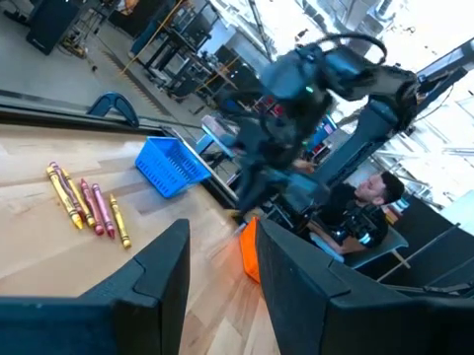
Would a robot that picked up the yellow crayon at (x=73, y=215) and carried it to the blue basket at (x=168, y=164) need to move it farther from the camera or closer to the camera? farther
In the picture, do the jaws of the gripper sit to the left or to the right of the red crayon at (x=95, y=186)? right
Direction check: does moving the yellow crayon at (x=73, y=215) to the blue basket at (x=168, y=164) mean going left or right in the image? right
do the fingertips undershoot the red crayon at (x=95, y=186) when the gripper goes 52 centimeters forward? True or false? false
